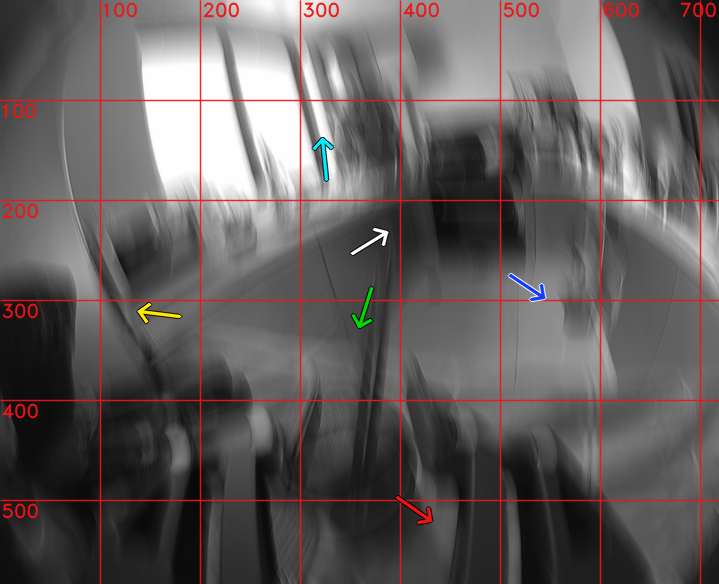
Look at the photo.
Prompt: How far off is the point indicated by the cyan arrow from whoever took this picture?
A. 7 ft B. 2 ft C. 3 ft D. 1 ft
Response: A

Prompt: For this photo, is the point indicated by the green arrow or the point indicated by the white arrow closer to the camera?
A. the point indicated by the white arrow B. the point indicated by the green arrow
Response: B

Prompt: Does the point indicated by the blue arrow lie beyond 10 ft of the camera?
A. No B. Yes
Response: A

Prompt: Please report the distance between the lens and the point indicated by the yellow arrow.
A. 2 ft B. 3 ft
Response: A

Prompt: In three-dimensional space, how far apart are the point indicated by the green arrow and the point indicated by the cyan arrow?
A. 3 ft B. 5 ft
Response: B

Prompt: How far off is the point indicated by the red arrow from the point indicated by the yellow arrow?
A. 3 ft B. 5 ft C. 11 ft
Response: A

